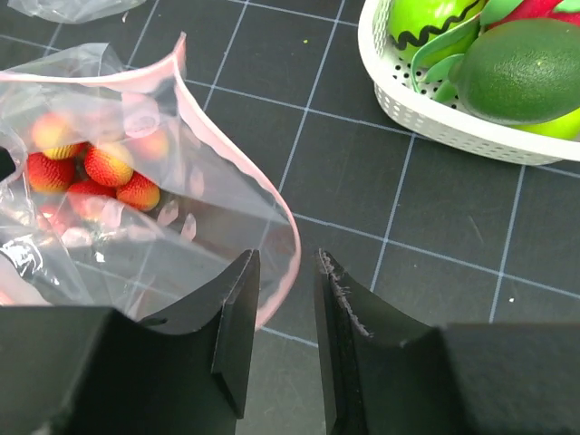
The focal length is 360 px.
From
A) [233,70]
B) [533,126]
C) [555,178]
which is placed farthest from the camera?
[233,70]

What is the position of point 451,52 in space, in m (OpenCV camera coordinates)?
(0.136, -0.140, 0.297)

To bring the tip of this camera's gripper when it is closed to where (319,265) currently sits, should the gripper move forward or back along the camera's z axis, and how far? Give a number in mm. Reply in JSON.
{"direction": "back", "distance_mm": 30}

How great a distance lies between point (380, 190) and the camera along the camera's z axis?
335 mm

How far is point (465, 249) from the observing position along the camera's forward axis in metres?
0.32

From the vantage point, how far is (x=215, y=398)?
2.72 inches

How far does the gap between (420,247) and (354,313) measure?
0.26 metres

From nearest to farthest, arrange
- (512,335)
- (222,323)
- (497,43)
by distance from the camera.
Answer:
(512,335) → (222,323) → (497,43)

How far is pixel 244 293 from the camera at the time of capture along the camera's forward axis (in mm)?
100

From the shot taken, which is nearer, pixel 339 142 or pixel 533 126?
pixel 533 126

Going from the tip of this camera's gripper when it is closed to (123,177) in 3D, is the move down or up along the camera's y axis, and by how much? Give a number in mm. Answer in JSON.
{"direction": "up", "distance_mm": 52}

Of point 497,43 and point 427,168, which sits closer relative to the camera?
point 497,43

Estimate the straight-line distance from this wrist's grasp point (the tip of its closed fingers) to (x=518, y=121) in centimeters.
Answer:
19.1

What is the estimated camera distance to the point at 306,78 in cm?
36.6

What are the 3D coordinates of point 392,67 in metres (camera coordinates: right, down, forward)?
(0.101, -0.149, 0.352)

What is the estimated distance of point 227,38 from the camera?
1.263ft

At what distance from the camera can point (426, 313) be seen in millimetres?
310

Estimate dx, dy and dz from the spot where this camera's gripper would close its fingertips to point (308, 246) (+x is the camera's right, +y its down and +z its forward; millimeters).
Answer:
(19, 10, 182)

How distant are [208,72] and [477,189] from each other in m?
0.30

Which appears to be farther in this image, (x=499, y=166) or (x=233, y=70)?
(x=233, y=70)

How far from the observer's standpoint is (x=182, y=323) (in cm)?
7.0

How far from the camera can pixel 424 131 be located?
321 millimetres

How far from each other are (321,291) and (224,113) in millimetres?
302

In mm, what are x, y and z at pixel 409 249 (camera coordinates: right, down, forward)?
(107, 30, 322)

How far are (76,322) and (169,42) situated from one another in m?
0.43

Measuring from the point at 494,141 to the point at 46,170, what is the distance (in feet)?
1.13

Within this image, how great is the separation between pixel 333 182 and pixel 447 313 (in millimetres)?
155
